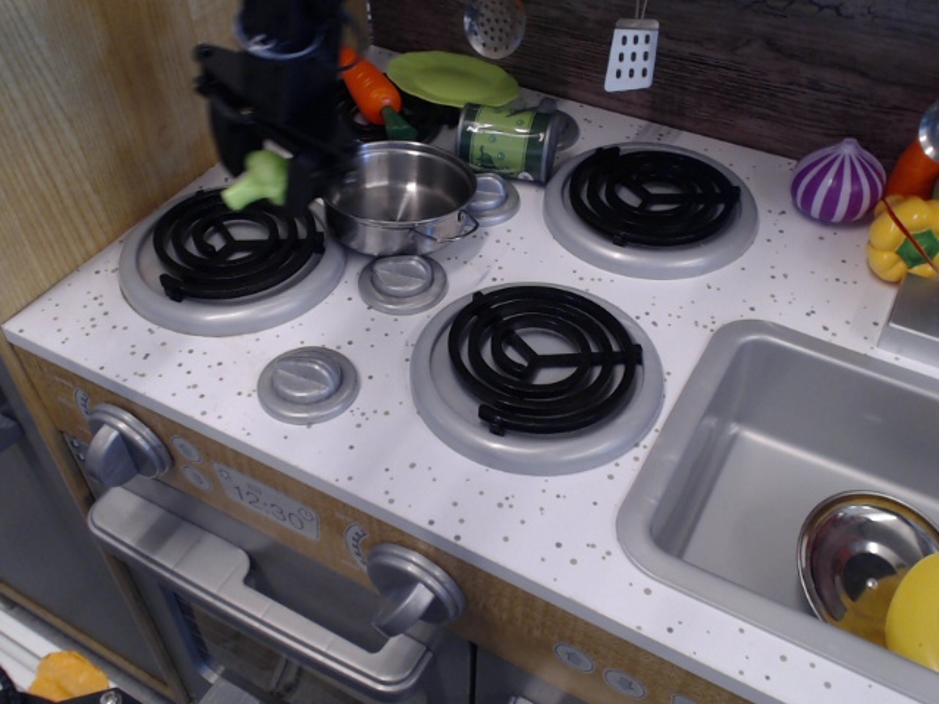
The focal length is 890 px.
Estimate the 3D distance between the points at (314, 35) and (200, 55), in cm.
7.7
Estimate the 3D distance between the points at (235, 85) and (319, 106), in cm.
4.3
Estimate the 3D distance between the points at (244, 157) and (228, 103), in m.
0.046
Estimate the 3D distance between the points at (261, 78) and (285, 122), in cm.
2.5
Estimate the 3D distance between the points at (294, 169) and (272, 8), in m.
0.091
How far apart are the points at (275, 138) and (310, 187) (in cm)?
3.3
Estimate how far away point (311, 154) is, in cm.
46.1
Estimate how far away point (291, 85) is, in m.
0.430
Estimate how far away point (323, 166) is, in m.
0.466
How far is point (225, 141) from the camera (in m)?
0.486
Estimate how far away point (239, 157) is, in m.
0.506
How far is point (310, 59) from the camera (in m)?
0.418
